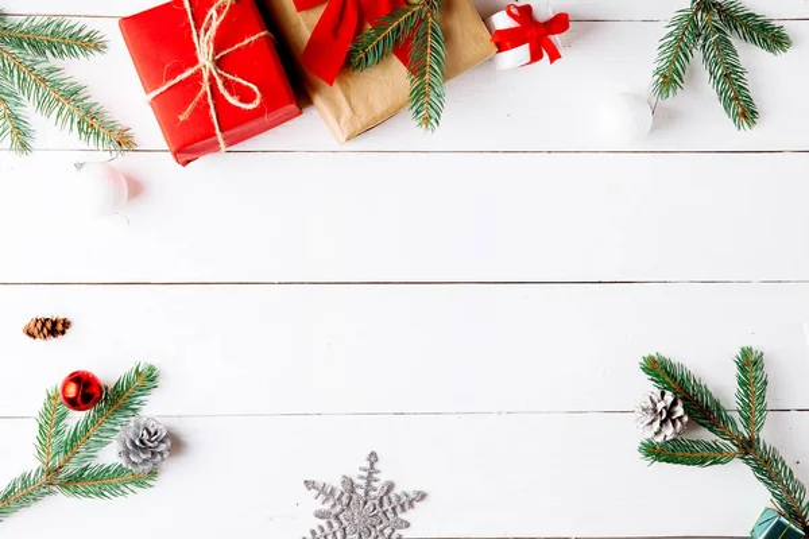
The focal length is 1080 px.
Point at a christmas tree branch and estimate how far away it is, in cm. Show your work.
Pixel: (727, 429)
Opposite edges: (647, 356), (808, 510)
Apparent size = √((808 - 647)² + (510 - 356)²) = 223 px
Real size ≈ 19.7 cm
Depth = focal length × real size / apparent size = 1080 × 19.7 / 223 = 95.4 cm
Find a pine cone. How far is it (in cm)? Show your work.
Pixel: (661, 415)
Opposite edges: (643, 398), (680, 434)
Apparent size = √((680 - 643)² + (434 - 398)²) = 52 px
Real size ≈ 4.5 cm
Depth = focal length × real size / apparent size = 1080 × 4.5 / 52 = 93.5 cm
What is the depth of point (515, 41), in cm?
91.8
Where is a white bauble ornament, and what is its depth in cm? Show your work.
Pixel: (624, 119)
Opposite edges: (600, 131), (649, 107)
Apparent size = √((649 - 600)² + (131 - 107)²) = 55 px
Real size ≈ 4.7 cm
Depth = focal length × real size / apparent size = 1080 × 4.7 / 55 = 92.3 cm
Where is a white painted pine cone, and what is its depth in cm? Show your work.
Pixel: (143, 445)
Opposite edges: (127, 466), (161, 423)
Apparent size = √((161 - 127)² + (466 - 423)²) = 55 px
Real size ≈ 4.8 cm
Depth = focal length × real size / apparent size = 1080 × 4.8 / 55 = 94.3 cm
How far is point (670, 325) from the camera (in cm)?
98.3
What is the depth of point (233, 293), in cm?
97.3
